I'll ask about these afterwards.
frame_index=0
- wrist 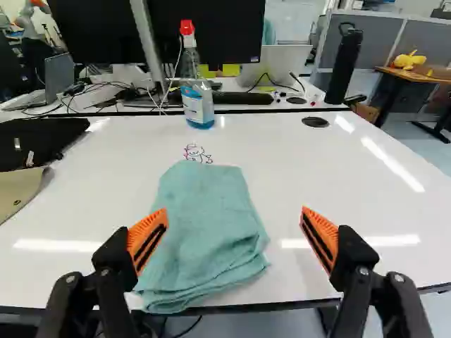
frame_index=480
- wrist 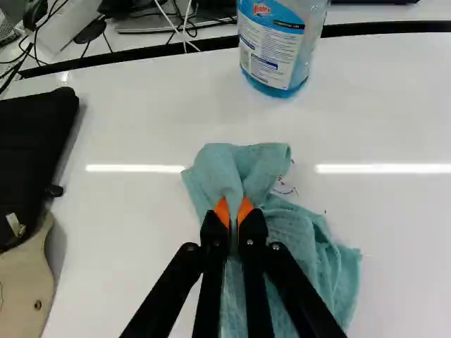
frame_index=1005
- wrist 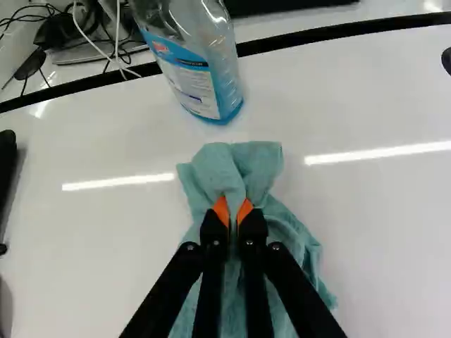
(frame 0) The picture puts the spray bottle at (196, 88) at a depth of 479 mm.
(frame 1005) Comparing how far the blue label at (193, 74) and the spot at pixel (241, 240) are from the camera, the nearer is the spot at pixel (241, 240).
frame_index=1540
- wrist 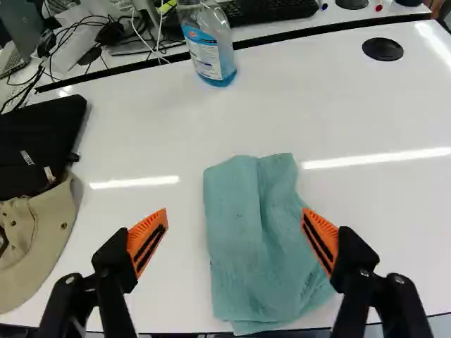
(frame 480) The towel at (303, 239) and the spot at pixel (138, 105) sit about 332 mm from each other.
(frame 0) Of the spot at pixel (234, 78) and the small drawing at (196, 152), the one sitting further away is the spot at pixel (234, 78).
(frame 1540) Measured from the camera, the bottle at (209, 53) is 339 mm away.
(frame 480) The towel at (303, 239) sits 160 mm from the camera.
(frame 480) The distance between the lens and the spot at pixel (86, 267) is 217 mm.
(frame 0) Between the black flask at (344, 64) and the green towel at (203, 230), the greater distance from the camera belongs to the black flask.
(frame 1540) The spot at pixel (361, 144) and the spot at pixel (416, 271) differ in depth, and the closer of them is the spot at pixel (416, 271).
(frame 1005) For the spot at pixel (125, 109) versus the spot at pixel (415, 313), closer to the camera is the spot at pixel (415, 313).
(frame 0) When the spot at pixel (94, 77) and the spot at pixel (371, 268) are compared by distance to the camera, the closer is the spot at pixel (371, 268).
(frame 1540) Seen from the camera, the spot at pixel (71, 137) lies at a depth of 389 mm.
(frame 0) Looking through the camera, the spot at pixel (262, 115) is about 637 mm away.
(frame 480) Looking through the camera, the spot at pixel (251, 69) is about 250 mm away.
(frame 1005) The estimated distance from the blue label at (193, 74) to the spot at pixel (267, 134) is 121 mm.
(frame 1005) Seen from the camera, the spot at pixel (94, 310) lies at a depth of 198 mm.
